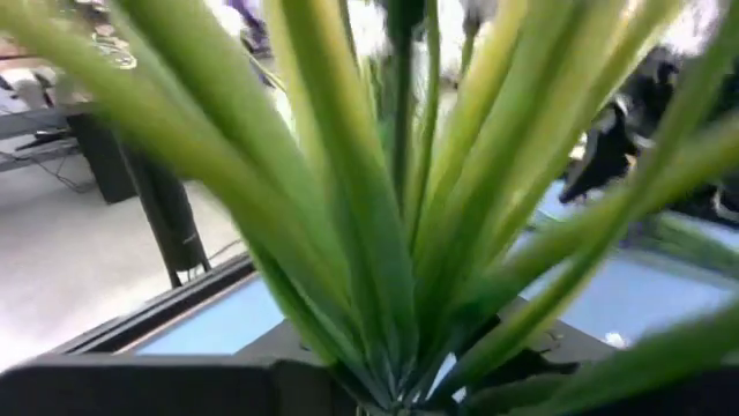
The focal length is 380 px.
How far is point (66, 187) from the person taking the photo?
8.062 ft

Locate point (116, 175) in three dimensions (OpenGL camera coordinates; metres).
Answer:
(-1.544, 0.218, -2.228)

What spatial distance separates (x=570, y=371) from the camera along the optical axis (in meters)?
0.05

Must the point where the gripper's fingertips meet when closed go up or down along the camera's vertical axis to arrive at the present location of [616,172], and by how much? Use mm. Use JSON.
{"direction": "up", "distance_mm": 55}

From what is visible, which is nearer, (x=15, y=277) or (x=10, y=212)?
(x=15, y=277)

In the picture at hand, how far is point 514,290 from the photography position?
2.89 inches

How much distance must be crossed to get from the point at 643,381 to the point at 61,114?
9.425 feet

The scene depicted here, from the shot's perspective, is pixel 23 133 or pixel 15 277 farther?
pixel 23 133

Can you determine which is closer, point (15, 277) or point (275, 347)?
point (275, 347)

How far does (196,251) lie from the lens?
138.2 centimetres

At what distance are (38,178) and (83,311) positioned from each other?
1661 millimetres

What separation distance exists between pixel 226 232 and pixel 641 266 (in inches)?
76.06

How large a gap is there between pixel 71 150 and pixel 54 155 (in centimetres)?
9.7

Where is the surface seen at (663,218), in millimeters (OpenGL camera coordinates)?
(375, -10, -477)

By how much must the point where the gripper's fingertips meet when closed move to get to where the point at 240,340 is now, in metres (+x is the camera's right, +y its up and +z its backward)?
(-0.143, -0.110, -0.264)

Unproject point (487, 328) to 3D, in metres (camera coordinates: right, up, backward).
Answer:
(0.023, -0.023, -0.073)

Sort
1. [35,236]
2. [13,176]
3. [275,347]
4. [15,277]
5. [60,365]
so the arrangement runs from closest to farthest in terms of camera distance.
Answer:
1. [60,365]
2. [275,347]
3. [15,277]
4. [35,236]
5. [13,176]

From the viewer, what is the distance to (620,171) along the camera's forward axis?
1.146 feet

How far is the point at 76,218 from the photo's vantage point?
2140mm

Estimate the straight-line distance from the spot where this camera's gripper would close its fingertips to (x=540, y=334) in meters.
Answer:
0.05

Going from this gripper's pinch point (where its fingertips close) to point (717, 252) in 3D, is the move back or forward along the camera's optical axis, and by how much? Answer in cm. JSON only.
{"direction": "forward", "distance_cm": 32.8}

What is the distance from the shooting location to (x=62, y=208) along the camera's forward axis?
7.360 ft

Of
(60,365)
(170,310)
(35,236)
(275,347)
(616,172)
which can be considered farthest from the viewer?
(35,236)

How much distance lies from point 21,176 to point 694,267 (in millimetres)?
3580

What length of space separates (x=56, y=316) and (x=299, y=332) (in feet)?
6.48

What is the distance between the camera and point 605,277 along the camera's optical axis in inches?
17.08

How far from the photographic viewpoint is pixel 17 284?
1.67 metres
